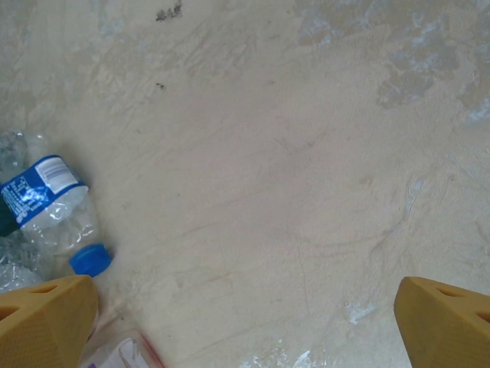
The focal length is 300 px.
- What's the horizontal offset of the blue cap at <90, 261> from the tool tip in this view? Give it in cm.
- left by 13.6 cm
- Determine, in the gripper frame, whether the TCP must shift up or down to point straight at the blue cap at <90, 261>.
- down
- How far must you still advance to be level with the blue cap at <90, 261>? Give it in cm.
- 13.3 cm
